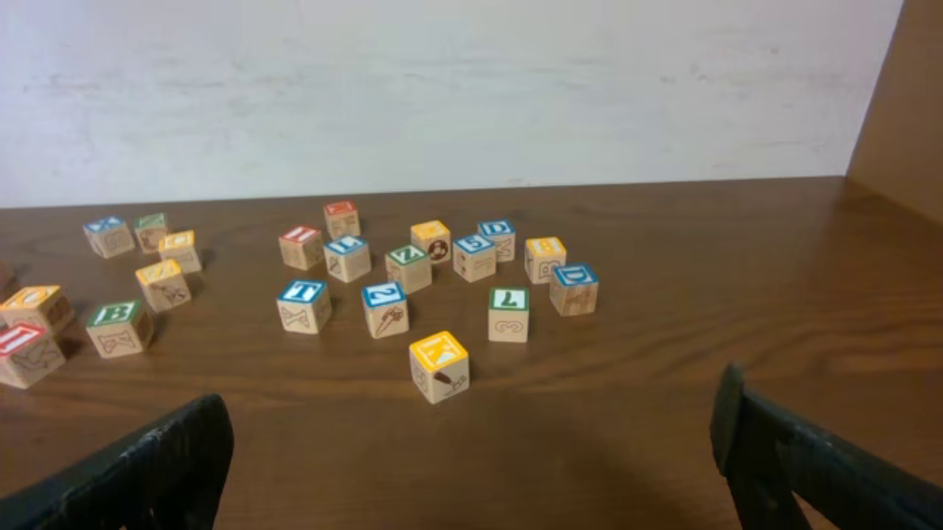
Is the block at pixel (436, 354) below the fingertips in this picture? No.
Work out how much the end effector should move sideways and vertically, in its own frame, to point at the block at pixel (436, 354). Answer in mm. 21 mm left, 110 mm down.
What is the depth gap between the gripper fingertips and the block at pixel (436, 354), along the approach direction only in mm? About 184 mm.
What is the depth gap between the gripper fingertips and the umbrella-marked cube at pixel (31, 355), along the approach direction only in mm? About 199 mm.
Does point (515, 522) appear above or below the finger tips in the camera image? Below.
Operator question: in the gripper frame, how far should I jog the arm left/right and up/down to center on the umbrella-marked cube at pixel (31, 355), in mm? 304 mm left, 124 mm down.
